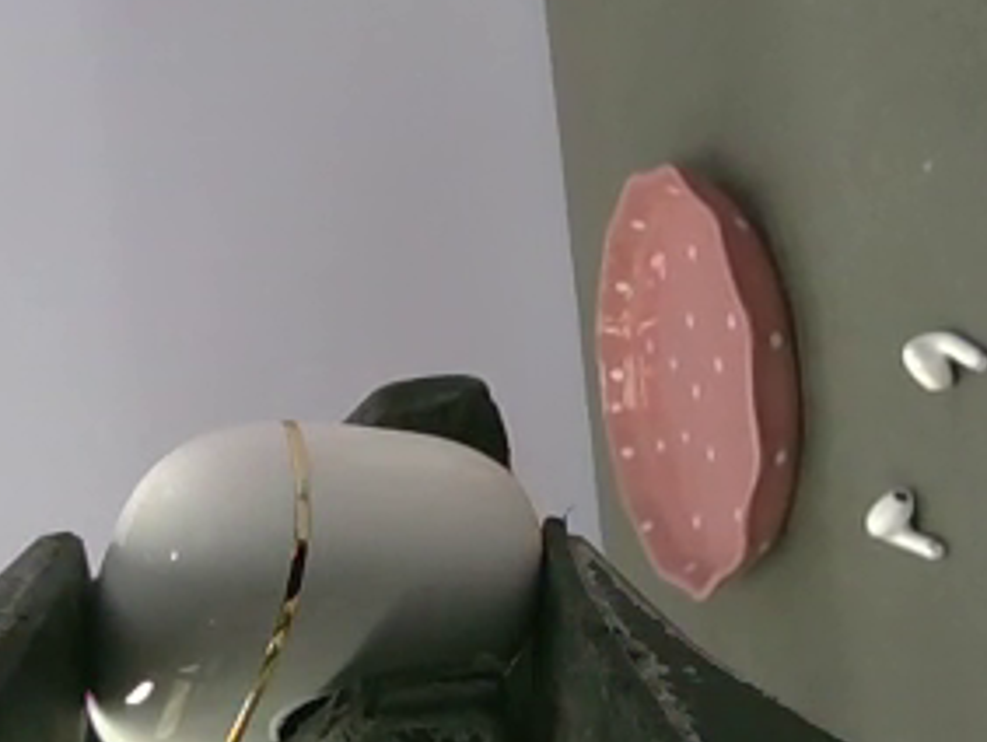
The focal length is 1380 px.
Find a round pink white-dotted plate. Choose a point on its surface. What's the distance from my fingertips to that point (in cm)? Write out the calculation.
Where the fingertips would meet: pixel (321, 561), depth ~ 14.9 cm
Round pink white-dotted plate: pixel (694, 330), depth ~ 62.8 cm
Forward = object depth - fingertip depth = 62.8 - 14.9 = 47.9 cm
Right of the fingertips ~ 15.9 cm
Down from the fingertips ~ -4.0 cm
Total distance = sqrt(forward**2 + right**2 + down**2) = sqrt(47.9**2 + 15.9**2 + (-4.0)**2) = 50.6 cm
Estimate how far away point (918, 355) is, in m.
0.437
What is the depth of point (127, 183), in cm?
86.0
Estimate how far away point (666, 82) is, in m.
0.660
